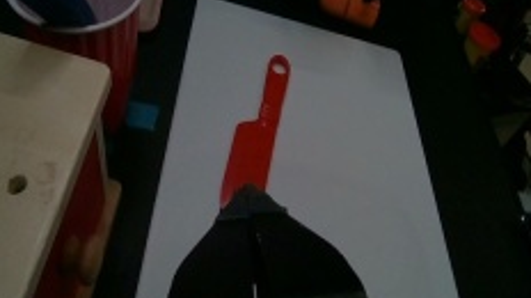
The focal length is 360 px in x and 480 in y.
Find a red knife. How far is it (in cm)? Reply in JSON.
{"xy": [250, 154], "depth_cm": 34.2}
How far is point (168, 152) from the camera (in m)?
0.334
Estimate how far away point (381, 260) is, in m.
0.325
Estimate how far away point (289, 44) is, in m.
0.444
